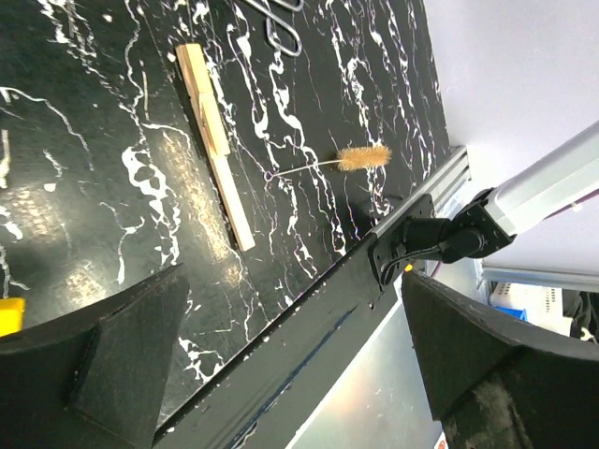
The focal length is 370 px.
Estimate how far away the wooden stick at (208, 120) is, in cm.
30.1
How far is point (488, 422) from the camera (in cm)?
8.3
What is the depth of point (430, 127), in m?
0.628
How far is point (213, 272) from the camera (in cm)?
31.9
